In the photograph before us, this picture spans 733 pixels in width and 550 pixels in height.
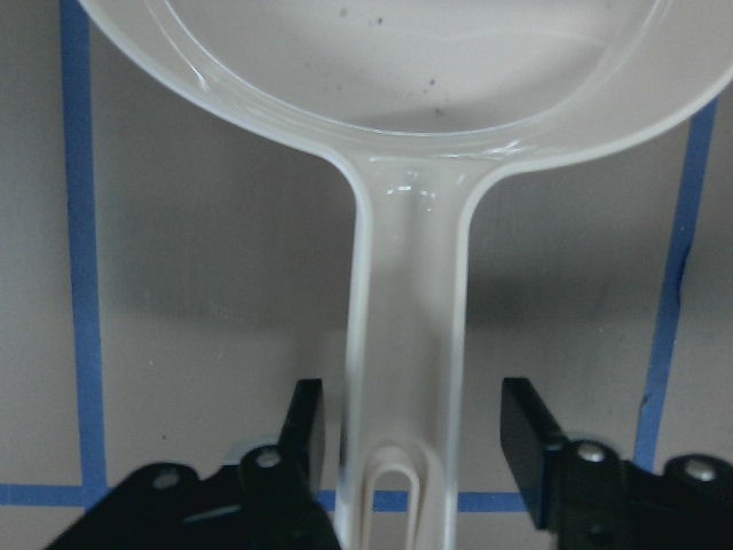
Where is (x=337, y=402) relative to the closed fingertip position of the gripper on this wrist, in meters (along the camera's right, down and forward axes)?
(-0.028, 0.015, 0.065)

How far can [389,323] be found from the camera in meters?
0.157

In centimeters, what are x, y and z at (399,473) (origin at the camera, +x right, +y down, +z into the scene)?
(1.0, 8.6, 23.1)

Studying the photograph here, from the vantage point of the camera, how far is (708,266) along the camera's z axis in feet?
0.737

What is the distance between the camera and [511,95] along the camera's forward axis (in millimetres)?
203

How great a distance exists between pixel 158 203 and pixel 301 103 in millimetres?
66

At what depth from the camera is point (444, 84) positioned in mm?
200

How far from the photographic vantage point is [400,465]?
0.505ft

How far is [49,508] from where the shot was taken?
22.3cm

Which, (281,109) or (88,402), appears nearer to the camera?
(281,109)

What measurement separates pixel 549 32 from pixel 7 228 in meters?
0.216

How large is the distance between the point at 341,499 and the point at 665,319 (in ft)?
0.528

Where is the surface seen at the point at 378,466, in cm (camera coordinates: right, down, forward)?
(0.1, 5.5, 15.3)

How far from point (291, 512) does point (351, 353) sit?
0.225 ft

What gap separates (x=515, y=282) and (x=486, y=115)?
68 mm

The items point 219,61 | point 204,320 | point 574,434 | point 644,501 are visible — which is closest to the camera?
point 644,501

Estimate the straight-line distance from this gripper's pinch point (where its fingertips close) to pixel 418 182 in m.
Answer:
0.066

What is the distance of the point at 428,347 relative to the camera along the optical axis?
0.516 feet

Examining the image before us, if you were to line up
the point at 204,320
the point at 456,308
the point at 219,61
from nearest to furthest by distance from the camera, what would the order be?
the point at 456,308 → the point at 219,61 → the point at 204,320

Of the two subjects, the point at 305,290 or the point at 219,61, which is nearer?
the point at 219,61

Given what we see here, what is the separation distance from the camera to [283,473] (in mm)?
103

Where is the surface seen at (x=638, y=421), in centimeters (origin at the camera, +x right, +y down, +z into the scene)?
(11.6, 6.5, 23.6)

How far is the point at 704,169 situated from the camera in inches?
8.53

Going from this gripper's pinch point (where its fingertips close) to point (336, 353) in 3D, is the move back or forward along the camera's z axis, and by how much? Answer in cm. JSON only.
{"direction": "forward", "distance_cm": 6.1}

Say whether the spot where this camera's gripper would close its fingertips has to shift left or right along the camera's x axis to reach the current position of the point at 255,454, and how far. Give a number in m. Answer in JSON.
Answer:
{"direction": "left", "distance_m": 0.036}

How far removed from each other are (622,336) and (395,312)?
0.123 metres

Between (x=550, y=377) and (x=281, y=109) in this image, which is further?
(x=550, y=377)
